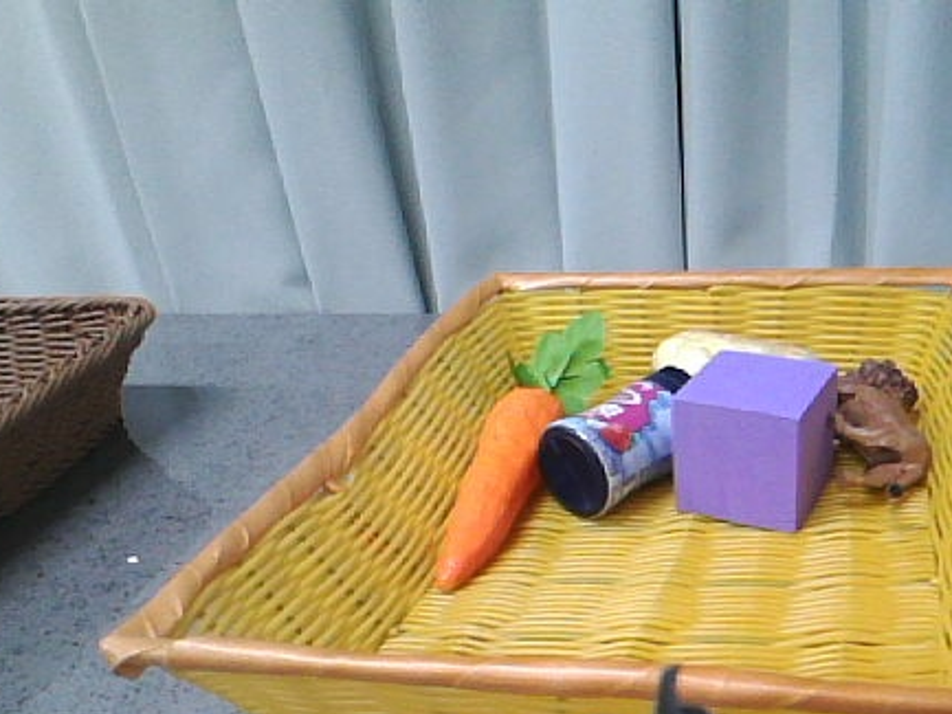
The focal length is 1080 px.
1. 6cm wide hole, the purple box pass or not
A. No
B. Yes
A.
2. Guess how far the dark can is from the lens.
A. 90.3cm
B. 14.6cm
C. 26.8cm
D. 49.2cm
D.
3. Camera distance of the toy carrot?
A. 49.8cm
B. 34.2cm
A.
